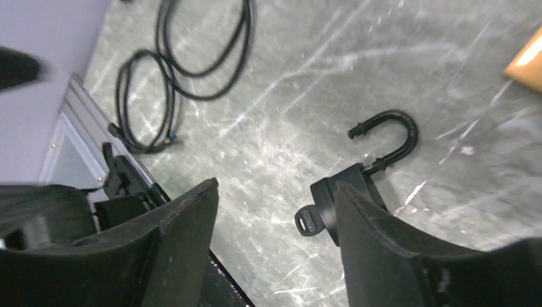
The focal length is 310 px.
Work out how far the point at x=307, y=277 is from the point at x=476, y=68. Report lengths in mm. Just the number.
230
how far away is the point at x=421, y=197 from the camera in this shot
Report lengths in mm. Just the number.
236
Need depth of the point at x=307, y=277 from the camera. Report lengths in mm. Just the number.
296
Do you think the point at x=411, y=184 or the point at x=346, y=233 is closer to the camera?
point at x=346, y=233
